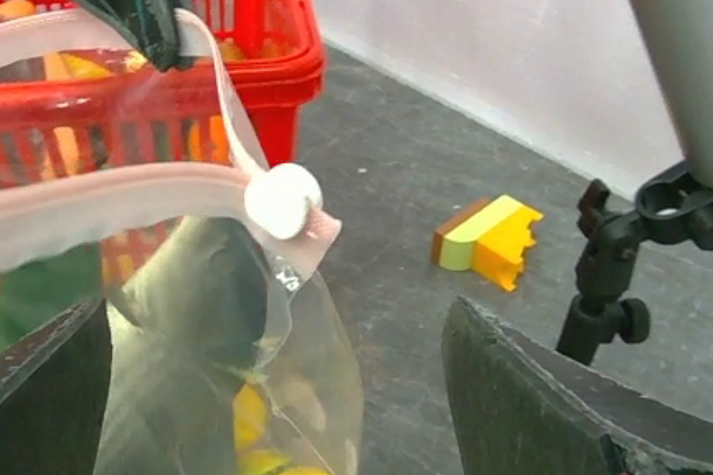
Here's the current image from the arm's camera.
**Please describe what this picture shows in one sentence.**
The picture shows dark gripper fingers near a transparent bag with a pale pink zip edge and a white slider, with a red basket of colourful items behind it, and a brown, yellow-green and orange-yellow object and a black clamp-like fixture on the right, all against a dark grey surface.

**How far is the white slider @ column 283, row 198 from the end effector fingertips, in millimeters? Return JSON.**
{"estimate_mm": 29}

